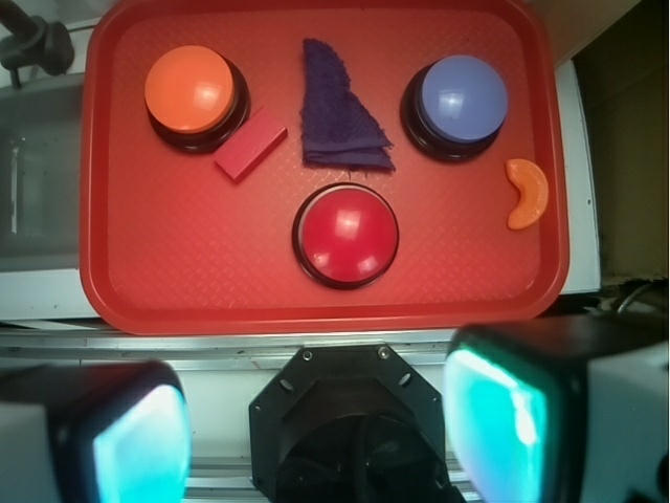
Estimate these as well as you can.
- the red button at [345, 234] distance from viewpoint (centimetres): 24.8
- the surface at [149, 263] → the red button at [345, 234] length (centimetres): 16.3
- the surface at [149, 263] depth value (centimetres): 28.0
